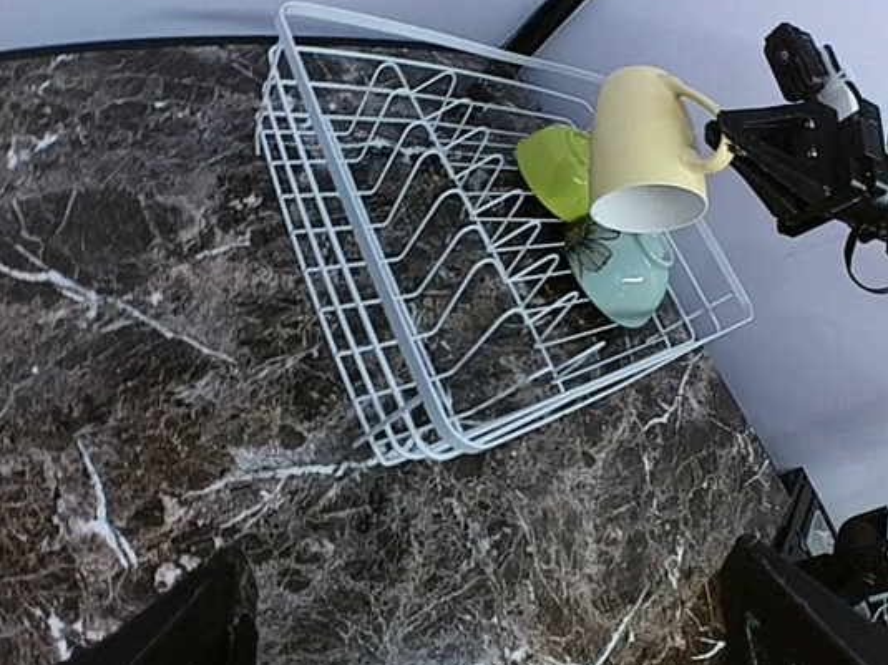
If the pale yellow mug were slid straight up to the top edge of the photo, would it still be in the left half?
no
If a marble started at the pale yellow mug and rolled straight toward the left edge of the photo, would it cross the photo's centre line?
yes
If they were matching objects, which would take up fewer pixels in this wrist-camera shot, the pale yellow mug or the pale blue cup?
the pale blue cup
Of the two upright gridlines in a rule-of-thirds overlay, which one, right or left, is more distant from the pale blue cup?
left
